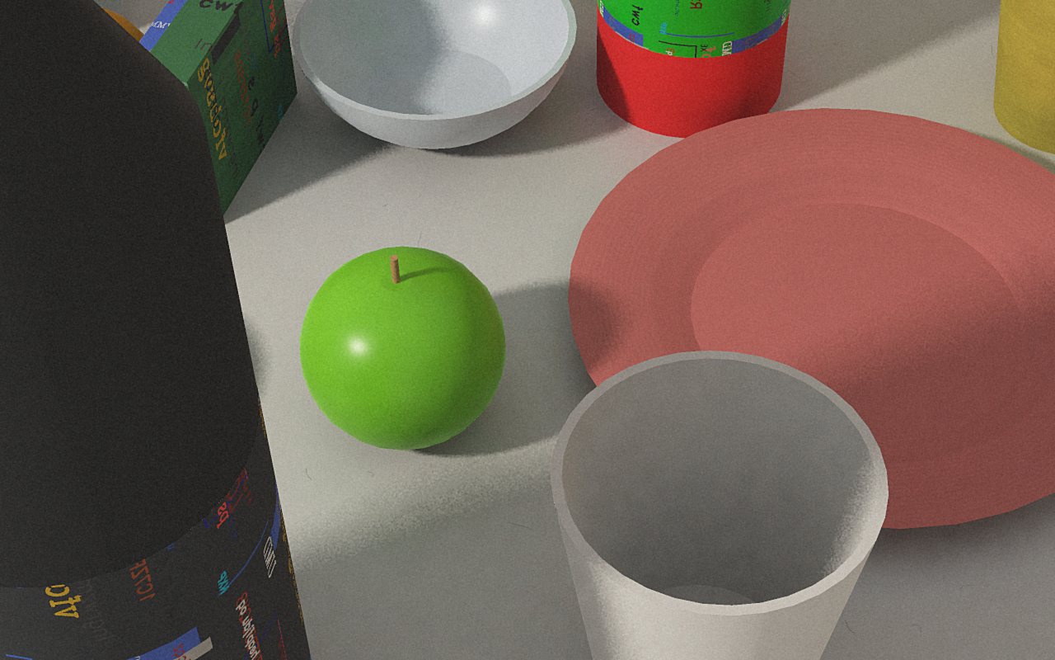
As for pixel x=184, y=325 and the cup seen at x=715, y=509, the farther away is the cup seen at x=715, y=509.
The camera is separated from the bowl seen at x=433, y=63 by 72.5 centimeters.
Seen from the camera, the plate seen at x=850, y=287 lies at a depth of 63.2 centimeters.
